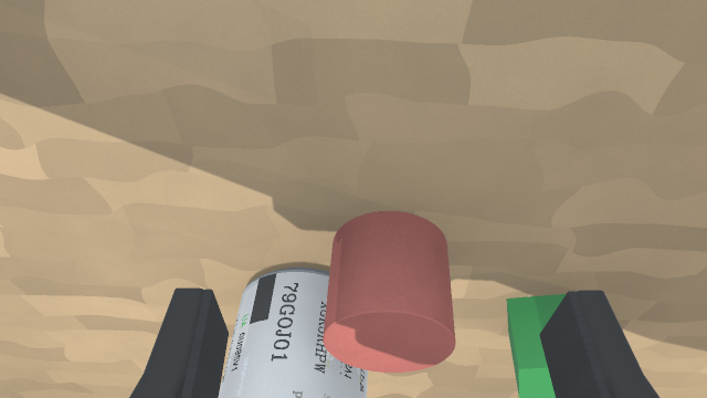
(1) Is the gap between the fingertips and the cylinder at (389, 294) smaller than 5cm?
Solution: Yes
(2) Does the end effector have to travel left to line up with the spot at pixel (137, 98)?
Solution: Yes
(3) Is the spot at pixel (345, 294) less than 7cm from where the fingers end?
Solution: Yes
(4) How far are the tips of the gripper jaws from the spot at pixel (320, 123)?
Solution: 5.7cm in a straight line.
